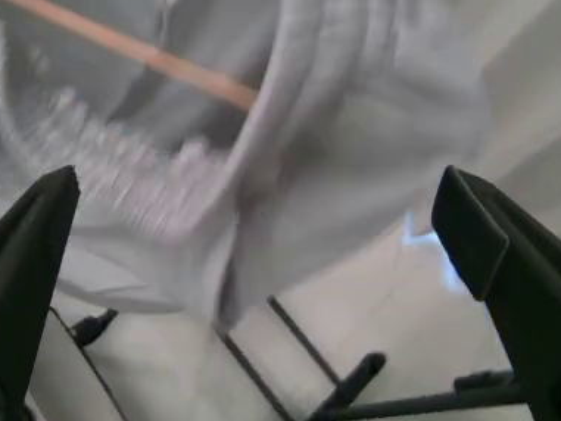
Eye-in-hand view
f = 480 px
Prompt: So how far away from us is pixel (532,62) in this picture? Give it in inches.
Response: Roughly 37.8 inches from the viewpoint.

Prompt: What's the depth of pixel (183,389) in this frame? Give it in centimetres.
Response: Estimated at 95.3 centimetres.

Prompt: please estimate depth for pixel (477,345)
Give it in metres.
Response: About 1.268 metres.

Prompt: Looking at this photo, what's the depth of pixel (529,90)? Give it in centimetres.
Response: The camera is 99.0 centimetres from pixel (529,90).

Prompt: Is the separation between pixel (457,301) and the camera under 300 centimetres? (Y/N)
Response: Y.

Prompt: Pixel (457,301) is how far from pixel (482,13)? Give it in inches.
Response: Looks like 27.8 inches.

